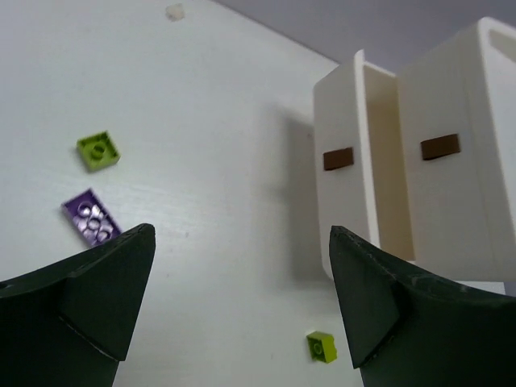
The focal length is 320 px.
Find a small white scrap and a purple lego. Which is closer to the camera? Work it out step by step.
Small white scrap: at (174, 16), depth: about 43.2 cm
Purple lego: at (90, 217), depth: about 31.5 cm
Depths: 31.5 < 43.2
Closer: purple lego
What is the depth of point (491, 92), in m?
0.306
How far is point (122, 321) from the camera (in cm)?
11.5
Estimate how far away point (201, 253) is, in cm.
38.5
